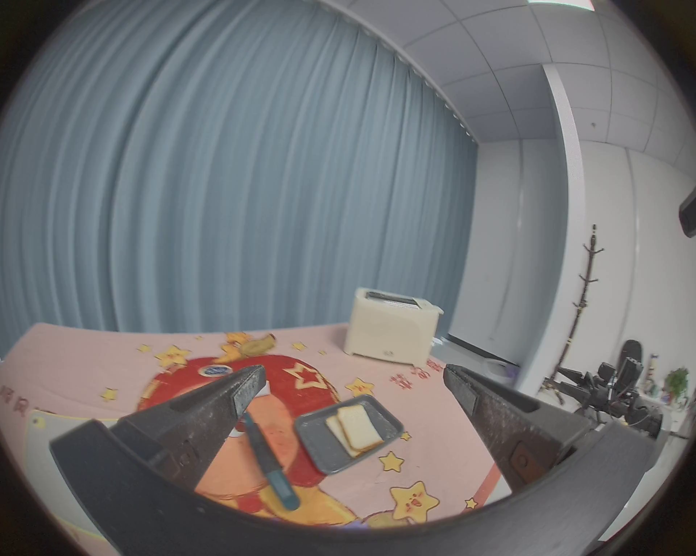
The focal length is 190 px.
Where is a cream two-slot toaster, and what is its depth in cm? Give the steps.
Location: (392, 327)
Edges: (349, 319), (434, 336)
Size in pixels = √((434 - 349)² + (336 - 319)²) = 87 px
Actual size ≈ 22.1 cm
Depth = focal length × actual size / size in pixels = 190 × 22.1 / 87 = 48.3 cm
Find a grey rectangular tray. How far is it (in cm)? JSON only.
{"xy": [318, 448], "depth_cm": 20.8}
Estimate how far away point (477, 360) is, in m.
1.930
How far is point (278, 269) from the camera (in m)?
0.983
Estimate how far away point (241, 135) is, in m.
0.706
